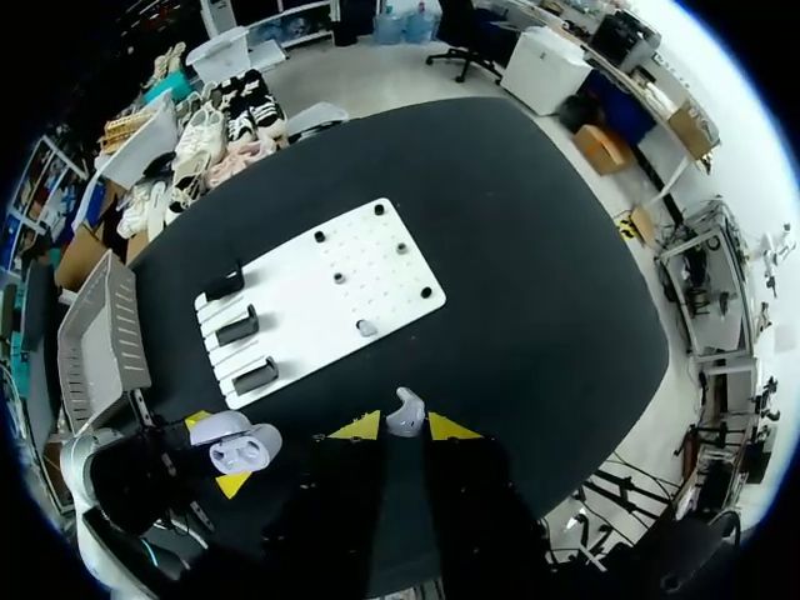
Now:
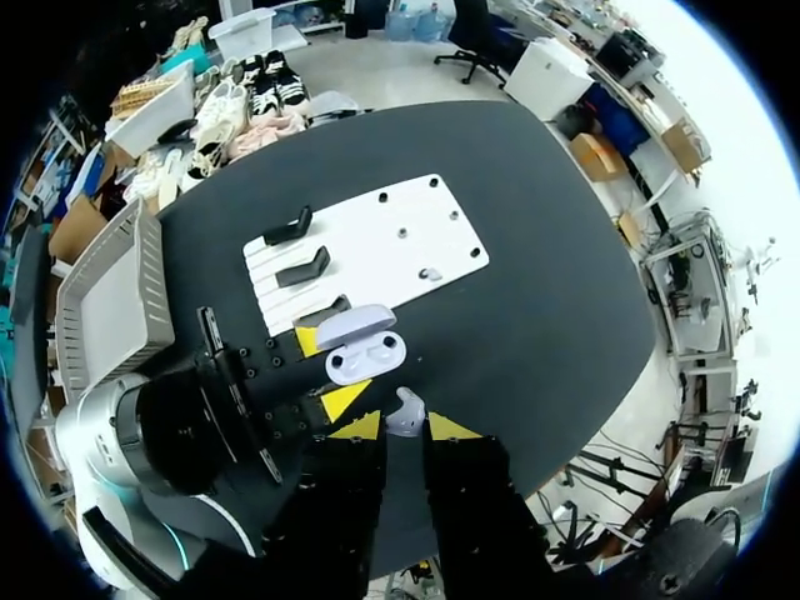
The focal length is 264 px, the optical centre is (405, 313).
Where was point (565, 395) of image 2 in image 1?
[544, 447]
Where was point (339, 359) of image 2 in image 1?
[218, 453]
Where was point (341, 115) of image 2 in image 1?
[329, 127]
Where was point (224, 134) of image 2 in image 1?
[201, 164]
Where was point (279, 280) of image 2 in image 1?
[219, 338]
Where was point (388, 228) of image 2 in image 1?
[324, 273]
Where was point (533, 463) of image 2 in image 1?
hidden
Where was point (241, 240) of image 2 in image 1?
[195, 292]
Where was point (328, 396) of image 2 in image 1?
[220, 479]
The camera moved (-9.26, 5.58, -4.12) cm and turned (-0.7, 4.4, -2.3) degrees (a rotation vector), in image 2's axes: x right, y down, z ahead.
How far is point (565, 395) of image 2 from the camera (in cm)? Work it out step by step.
In image 1: (544, 447)
Lens distortion: too large to triangulate
Depth by eye ≈ 34.6 cm
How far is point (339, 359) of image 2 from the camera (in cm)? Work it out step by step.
In image 1: (218, 453)
Lens distortion: too large to triangulate
Depth by eye ≈ 15.6 cm
